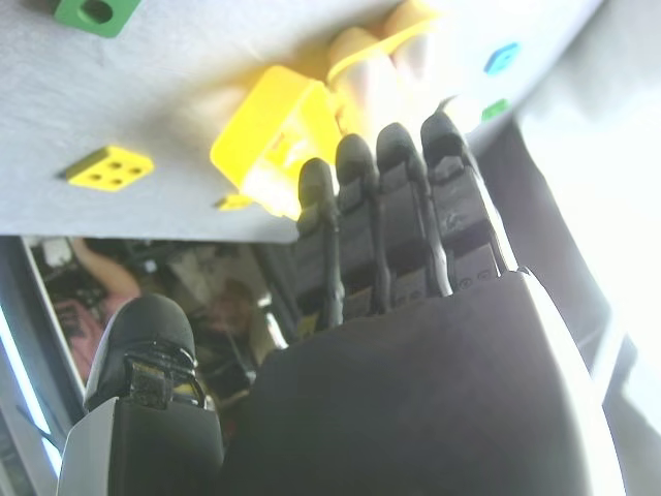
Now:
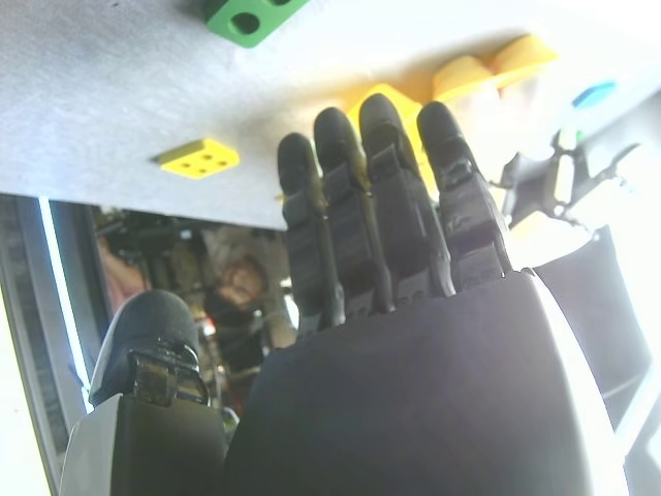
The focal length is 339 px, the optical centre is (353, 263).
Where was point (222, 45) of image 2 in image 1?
[86, 40]
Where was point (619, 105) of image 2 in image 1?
[533, 67]
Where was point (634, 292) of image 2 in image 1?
[584, 245]
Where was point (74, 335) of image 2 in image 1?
[25, 379]
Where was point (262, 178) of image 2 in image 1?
[189, 184]
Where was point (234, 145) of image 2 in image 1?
[143, 149]
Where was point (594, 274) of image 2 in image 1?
[546, 235]
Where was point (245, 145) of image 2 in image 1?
[155, 148]
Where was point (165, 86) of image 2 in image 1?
[41, 91]
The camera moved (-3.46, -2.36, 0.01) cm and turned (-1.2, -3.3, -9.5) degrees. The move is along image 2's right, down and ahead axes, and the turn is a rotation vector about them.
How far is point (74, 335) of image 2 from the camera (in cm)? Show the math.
Match in image 1: (25, 379)
Lens distortion: too large to triangulate
Depth ≈ 40.6 cm
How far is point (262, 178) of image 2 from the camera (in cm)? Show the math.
Match in image 1: (189, 184)
Lens distortion: small
Corrected for the turn = (189, 184) rotated by (1.2, 3.3, 9.5) degrees = (227, 155)
Parallax in x = 227 - 262 = -35 px
Pixels from centre = 227 - 353 = -126 px
Depth = (focal length * move right - pixels from centre * move ahead) / parallax = (339 * (-3.46) - (-126) * 0.01) / (-35) = (-1172.94 - (-1.26)) / (-35) = -1171.68 / (-35) = 33.5 cm
